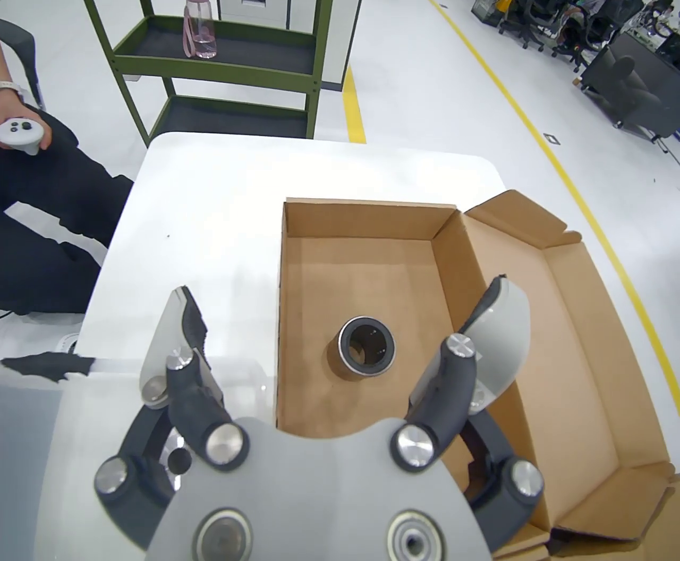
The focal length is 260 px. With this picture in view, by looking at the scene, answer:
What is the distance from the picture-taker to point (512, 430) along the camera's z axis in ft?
0.70

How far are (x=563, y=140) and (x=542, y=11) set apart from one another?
6.652 ft

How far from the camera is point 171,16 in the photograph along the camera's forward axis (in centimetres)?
85.5

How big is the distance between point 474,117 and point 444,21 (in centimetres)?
181.4

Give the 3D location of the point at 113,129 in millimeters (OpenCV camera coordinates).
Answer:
(-1090, -700, 1206)

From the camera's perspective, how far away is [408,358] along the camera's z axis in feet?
0.92

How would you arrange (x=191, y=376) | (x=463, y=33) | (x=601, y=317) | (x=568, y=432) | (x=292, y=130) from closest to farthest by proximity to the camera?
(x=191, y=376) → (x=568, y=432) → (x=601, y=317) → (x=292, y=130) → (x=463, y=33)

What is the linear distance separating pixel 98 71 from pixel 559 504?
243.4cm

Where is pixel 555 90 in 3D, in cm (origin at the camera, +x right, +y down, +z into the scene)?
(205.3, -163.1, 210.0)

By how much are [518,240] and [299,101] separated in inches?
62.88

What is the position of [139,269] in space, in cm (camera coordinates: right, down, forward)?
(-22.7, 0.0, 29.5)

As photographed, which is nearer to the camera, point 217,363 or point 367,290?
point 217,363

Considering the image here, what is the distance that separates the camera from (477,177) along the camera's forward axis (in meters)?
0.43

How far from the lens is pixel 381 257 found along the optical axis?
1.094 ft

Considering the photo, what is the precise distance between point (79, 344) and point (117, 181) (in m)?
0.44

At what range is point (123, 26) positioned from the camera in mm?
1662

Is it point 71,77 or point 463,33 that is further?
point 463,33

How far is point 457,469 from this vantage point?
0.23 m

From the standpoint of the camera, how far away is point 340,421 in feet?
0.81

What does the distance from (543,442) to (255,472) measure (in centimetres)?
26.8

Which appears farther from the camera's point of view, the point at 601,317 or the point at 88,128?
the point at 88,128

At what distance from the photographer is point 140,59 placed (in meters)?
0.72

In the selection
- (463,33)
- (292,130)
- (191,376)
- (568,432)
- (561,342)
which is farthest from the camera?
(463,33)
